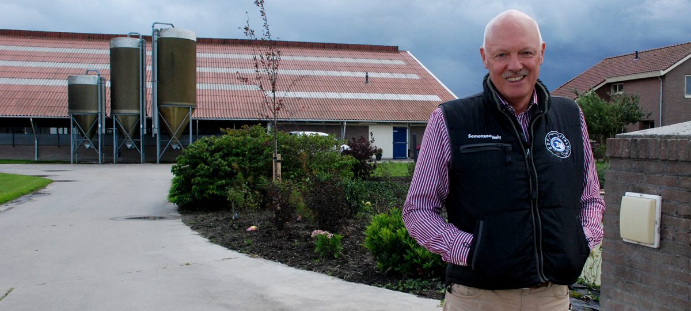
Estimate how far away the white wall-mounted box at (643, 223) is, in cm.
383.2
